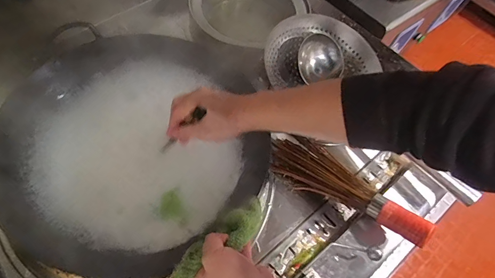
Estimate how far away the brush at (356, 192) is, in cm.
62.0
